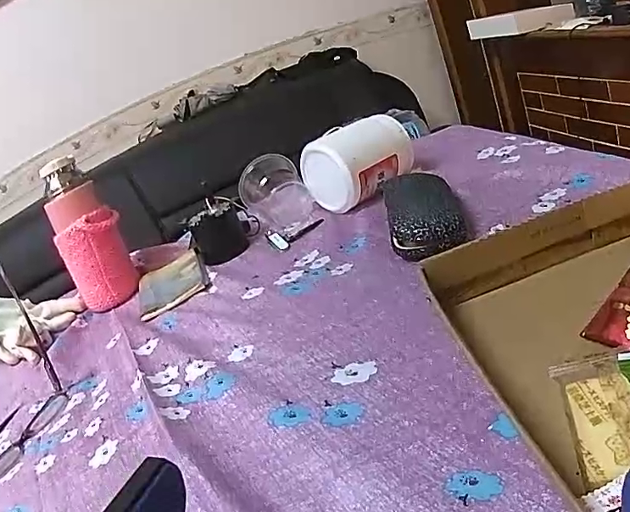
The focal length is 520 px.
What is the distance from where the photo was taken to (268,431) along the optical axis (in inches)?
11.42

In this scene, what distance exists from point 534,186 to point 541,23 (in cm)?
96.3

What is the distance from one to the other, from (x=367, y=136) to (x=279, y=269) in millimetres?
176

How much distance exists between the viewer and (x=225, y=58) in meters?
1.67

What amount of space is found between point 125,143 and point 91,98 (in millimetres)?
199

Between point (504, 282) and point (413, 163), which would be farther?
point (413, 163)

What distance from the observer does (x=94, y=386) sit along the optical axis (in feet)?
1.42

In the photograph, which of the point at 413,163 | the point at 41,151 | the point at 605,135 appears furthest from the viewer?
the point at 41,151

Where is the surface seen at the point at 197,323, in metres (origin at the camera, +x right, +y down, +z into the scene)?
(-0.107, 0.059, 0.461)

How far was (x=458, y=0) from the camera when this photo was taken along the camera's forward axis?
1535 millimetres

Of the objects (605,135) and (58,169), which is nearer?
(58,169)

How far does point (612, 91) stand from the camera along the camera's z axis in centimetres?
96.4

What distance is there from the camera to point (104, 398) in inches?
15.74

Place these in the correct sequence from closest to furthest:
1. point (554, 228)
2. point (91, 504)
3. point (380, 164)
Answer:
point (91, 504), point (554, 228), point (380, 164)

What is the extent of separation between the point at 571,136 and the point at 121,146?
136.7 cm

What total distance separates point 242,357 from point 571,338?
0.746ft

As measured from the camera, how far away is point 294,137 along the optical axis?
61.70 inches

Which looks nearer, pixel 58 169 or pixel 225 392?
pixel 225 392

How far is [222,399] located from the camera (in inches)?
13.20

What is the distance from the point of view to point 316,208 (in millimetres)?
605

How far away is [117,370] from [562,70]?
115.7cm

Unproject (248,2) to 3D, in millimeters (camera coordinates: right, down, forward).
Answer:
(-256, -866, 1637)

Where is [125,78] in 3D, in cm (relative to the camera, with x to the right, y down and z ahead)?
(-64.2, -59.2, 159.0)
